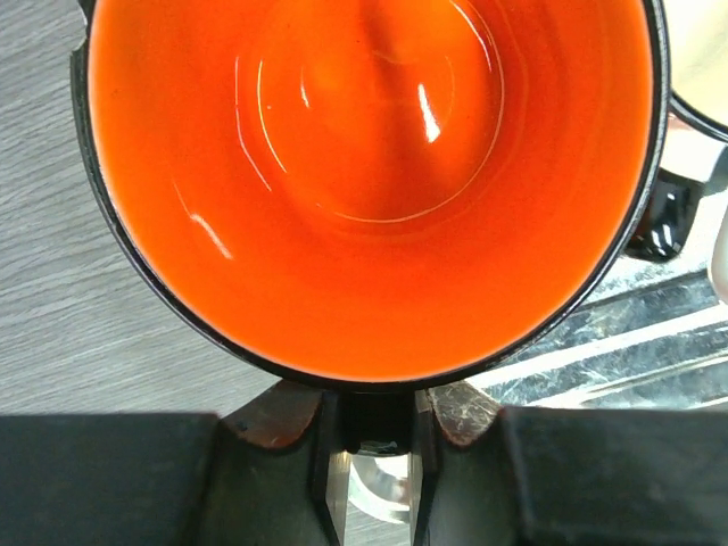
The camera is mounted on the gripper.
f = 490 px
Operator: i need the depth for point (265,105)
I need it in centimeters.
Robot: 14.0 centimeters.
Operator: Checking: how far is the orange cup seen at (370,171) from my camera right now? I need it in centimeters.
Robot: 15.3 centimeters.
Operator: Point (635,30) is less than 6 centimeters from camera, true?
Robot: No.
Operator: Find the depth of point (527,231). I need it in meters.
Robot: 0.108 meters.
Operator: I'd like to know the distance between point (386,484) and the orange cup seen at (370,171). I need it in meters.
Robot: 0.167 meters.
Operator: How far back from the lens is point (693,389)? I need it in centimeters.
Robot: 21.7 centimeters.
